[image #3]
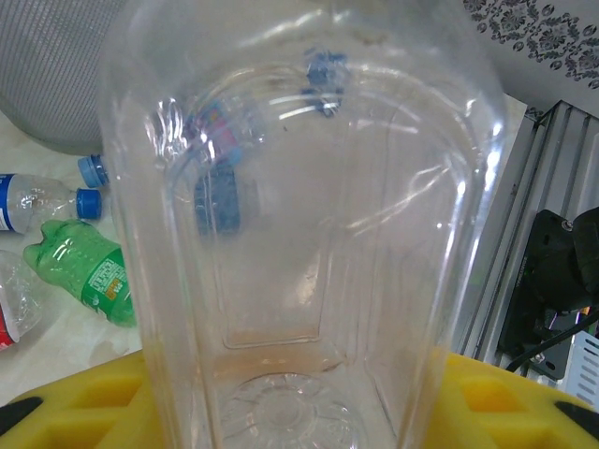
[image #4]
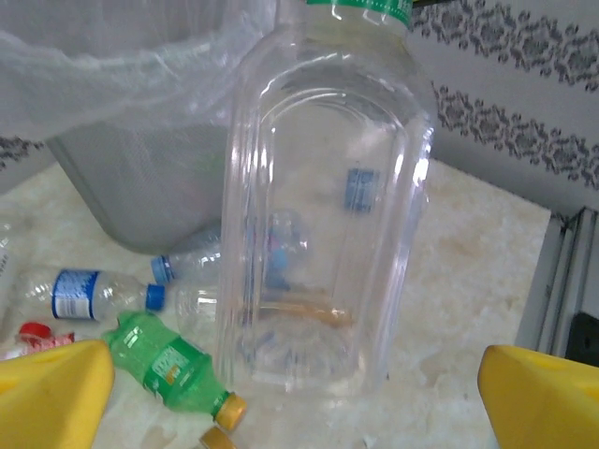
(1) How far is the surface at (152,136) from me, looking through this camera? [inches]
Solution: approx. 13.3 inches
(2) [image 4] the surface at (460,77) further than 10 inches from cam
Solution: yes
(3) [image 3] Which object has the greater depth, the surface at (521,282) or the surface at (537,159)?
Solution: the surface at (537,159)
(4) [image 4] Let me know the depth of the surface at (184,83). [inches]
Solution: approx. 11.3 inches
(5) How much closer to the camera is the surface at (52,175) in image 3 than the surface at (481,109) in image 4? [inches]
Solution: 7.6 inches
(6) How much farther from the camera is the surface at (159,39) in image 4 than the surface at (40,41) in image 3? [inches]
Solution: 8.1 inches
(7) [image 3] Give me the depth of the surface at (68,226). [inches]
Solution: approx. 13.0 inches
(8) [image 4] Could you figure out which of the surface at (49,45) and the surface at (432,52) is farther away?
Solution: the surface at (432,52)
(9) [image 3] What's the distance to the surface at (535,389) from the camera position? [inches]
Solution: approx. 2.6 inches
